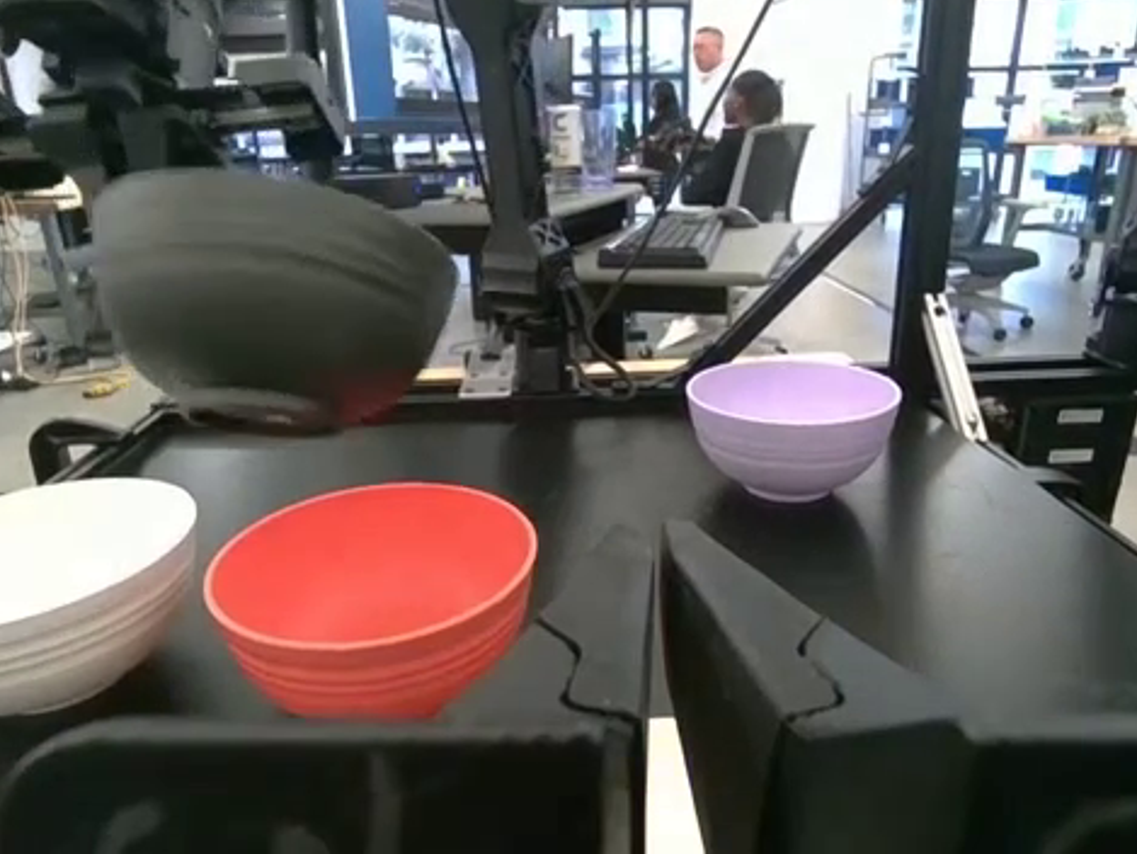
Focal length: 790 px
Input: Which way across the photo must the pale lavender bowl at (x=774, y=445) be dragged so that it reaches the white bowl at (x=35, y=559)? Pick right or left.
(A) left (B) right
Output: (A) left
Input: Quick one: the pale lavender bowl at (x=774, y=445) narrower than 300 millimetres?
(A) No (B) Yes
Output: (B) Yes
